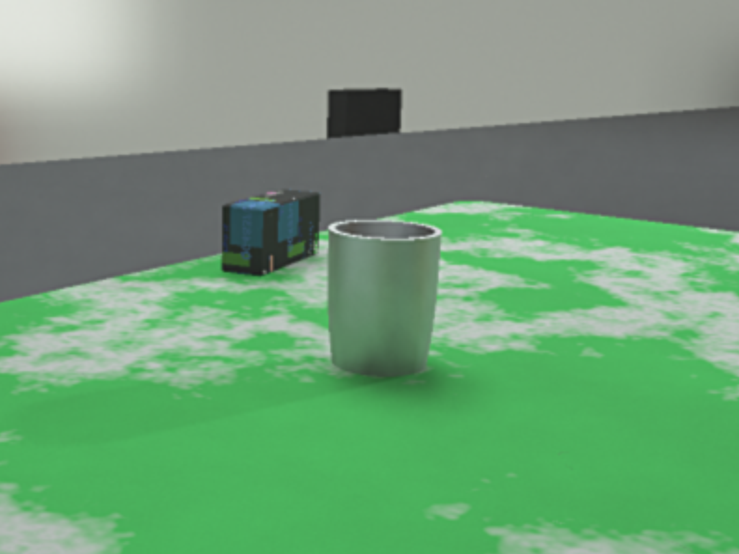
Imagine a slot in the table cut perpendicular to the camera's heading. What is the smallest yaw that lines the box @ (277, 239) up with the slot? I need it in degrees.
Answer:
68 deg
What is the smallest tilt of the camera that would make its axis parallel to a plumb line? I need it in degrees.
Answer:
78 deg
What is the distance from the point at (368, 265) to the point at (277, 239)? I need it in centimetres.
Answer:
14 centimeters
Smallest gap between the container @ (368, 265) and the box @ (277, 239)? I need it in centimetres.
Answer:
10 centimeters
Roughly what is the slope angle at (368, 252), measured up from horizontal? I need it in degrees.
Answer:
90 deg
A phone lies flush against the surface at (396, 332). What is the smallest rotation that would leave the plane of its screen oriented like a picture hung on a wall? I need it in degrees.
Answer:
4 deg
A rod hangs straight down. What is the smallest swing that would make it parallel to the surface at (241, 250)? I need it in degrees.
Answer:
0 deg
